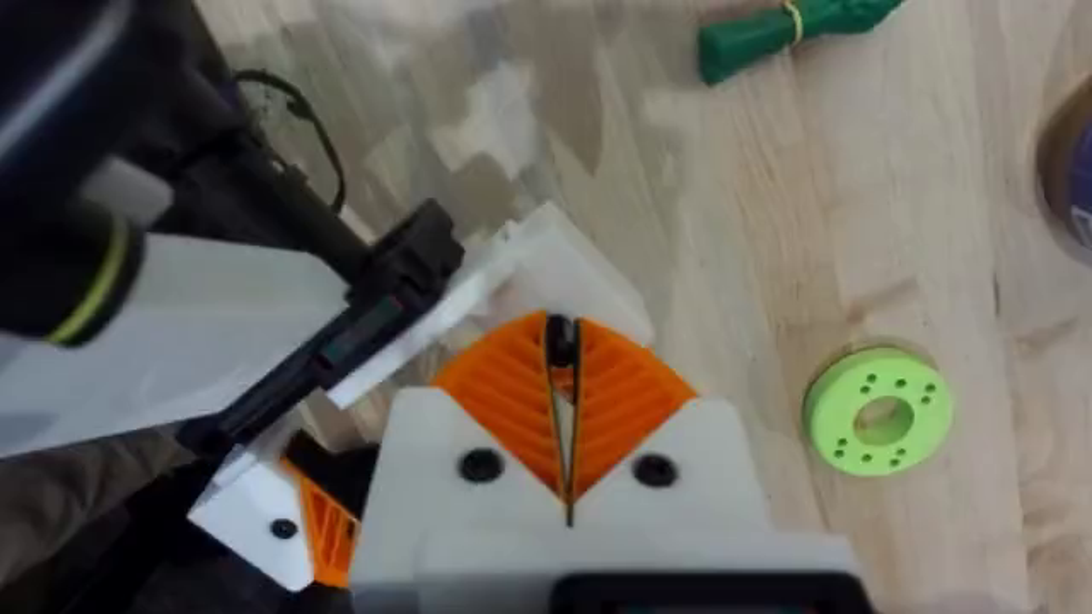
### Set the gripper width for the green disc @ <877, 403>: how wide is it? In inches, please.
Around 3.4 inches across.

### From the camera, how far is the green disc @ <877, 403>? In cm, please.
Approximately 41.1 centimeters.

